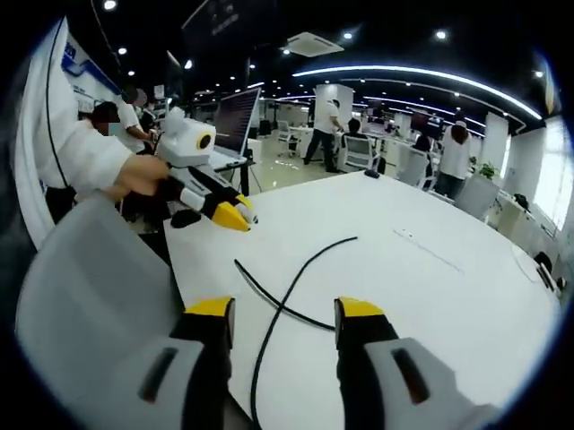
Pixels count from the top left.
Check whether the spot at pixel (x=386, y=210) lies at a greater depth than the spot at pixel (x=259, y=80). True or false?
false
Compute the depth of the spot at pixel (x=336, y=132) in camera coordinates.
328.5 cm
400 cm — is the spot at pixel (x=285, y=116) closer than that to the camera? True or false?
false
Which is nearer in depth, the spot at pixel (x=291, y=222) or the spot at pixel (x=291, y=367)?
the spot at pixel (x=291, y=367)
